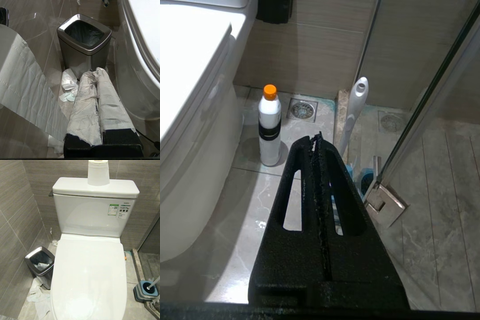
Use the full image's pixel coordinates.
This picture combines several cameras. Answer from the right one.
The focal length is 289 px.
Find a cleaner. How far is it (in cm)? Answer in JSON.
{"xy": [269, 127], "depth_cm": 74.4}
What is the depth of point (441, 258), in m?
0.735
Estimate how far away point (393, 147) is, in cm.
43.3
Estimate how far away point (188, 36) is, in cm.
50.8
